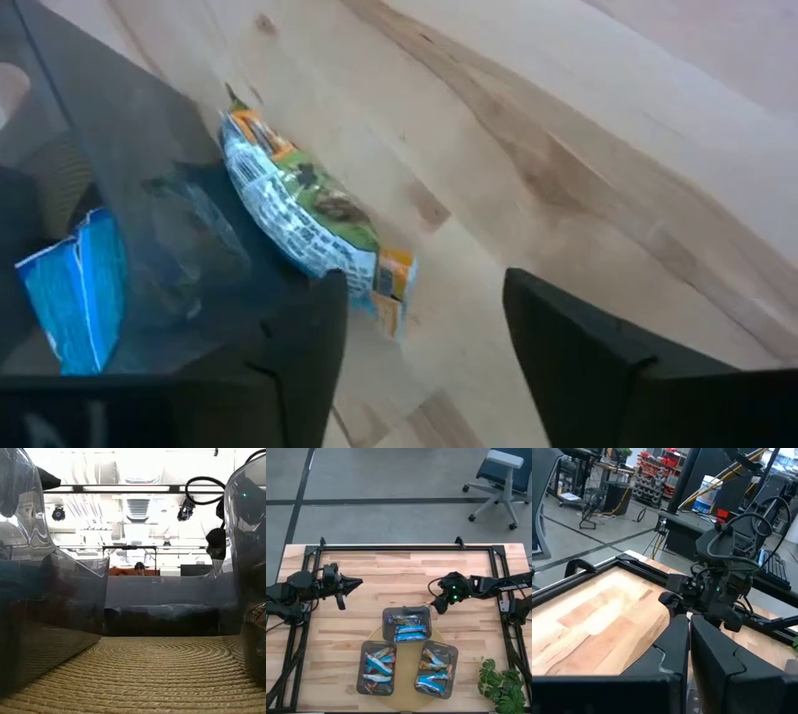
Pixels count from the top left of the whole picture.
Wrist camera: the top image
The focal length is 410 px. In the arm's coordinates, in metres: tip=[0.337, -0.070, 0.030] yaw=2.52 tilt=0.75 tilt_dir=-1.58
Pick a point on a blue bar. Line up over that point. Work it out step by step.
Blue bar: at (69, 292)
Spot straight below the gripper: (478, 297)
Error right in the picture: about -0.192 m
Error up in the picture: about 0.004 m
Picture right, in the arm's axes = (cos(yaw), sin(yaw)) = (cos(2.52), sin(2.52)) = (-0.813, 0.582)
Picture up, in the arm's axes = (-sin(yaw), cos(yaw)) = (-0.582, -0.813)
Move = error right * picture right + error up * picture up = -0.192 * (-0.813, 0.582) + 0.004 * (-0.582, -0.813) = (0.154, -0.115) m
Goal = tip + move = (0.337, -0.070) + (0.154, -0.115) = (0.491, -0.185) m
Distance to move = sqrt(0.154^2 + (-0.115)^2) = 0.192 m
Lined up to begin with (within 0.02 m)? 0.192 >= 0.02, so no
